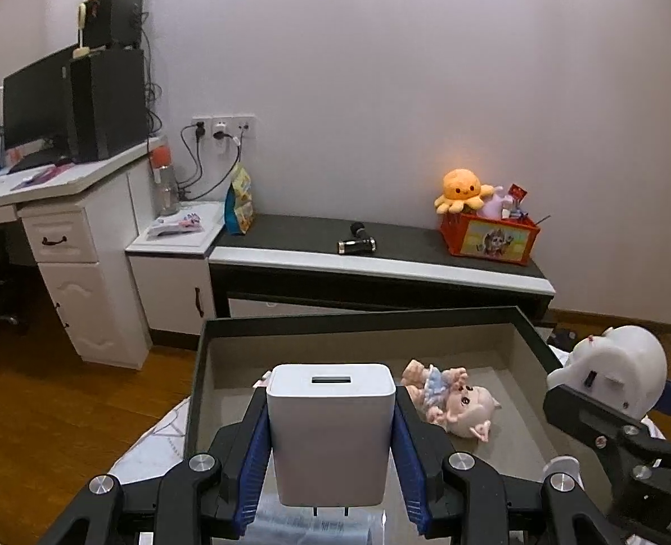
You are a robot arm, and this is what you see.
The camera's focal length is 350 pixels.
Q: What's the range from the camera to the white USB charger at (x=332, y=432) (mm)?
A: about 97mm
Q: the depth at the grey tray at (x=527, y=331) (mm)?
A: about 277mm
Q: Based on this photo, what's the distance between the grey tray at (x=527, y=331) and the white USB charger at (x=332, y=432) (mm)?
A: about 252mm
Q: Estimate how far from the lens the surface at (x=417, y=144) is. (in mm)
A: about 1176mm
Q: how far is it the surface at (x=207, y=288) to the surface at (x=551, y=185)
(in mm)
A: about 1378mm
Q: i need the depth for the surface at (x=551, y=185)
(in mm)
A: about 1209mm
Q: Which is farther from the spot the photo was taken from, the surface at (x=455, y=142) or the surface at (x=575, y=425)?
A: the surface at (x=455, y=142)
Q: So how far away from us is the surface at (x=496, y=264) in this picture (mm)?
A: about 1144mm
